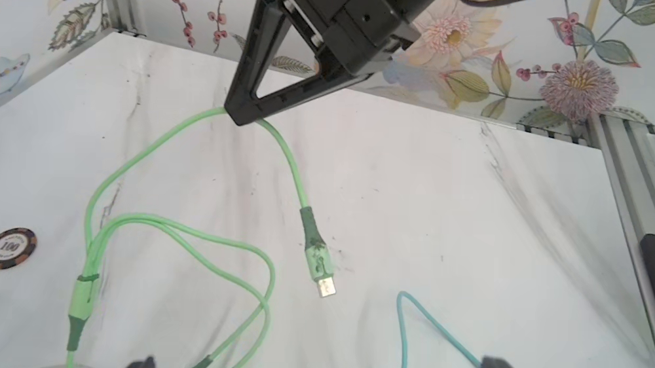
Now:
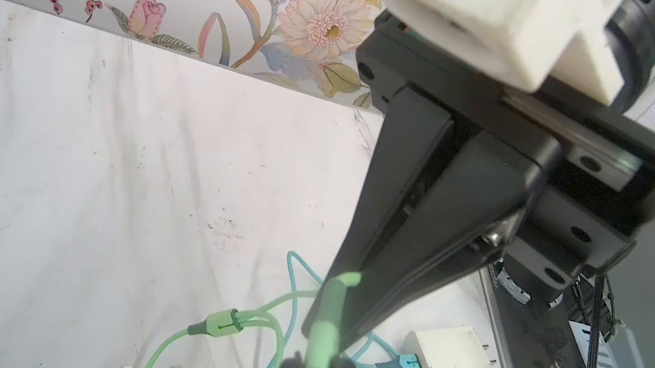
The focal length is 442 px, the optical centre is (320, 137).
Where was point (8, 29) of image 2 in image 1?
[147, 66]
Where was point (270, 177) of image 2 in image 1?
[384, 202]
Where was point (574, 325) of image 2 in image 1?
out of view
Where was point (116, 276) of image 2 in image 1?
[228, 307]
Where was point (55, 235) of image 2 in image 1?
[176, 262]
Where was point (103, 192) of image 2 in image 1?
[220, 220]
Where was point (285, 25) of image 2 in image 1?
hidden
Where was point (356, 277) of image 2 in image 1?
moved
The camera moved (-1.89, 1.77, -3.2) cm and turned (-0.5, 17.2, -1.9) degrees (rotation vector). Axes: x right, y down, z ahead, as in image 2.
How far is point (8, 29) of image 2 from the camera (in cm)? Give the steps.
Match in image 1: (147, 66)
Lens distortion: small, but non-square pixels can throw off triangulation
Depth: about 55.0 cm
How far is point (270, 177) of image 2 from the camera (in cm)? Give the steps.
Match in image 1: (384, 202)
Lens distortion: small
Corrected for the turn = (384, 202) rotated by (0.5, -17.2, 1.9) degrees = (248, 198)
Disparity in x = 248 - 270 = -22 px
Pixels from centre = 248 - 320 = -72 px
Depth = (focal length * move right - pixels from centre * move ahead) / disparity = (442 * (-1.89) - (-72) * (-3.2)) / (-22) = (-835.38 - 230.4) / (-22) = -1065.78 / (-22) = 48.4 cm
